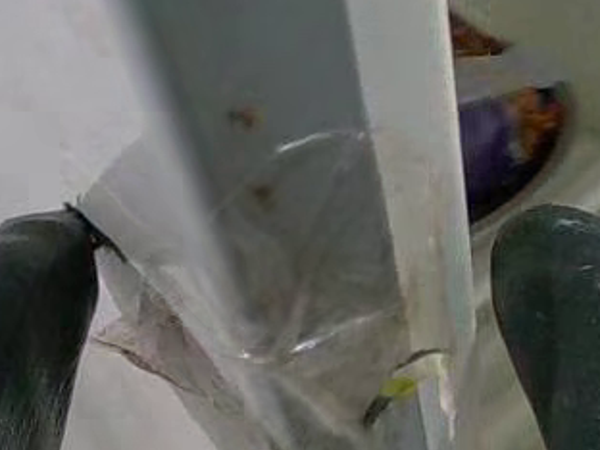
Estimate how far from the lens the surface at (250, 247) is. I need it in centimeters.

7

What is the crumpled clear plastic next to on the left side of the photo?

It is next to the dark gripper finger on the left.

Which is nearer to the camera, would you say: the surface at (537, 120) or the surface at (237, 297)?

surface at (237, 297)

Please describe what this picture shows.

Two dark gripper fingers sit on either side of a crumpled clear plastic wrapper and a long grey and white strip-like object, with a dark purple and orange-brown shape behind on the right.

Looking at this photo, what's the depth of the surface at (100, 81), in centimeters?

7

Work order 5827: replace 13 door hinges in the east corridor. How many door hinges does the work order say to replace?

13 door hinges

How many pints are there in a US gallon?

8 pints

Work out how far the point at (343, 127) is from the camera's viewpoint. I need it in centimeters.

7

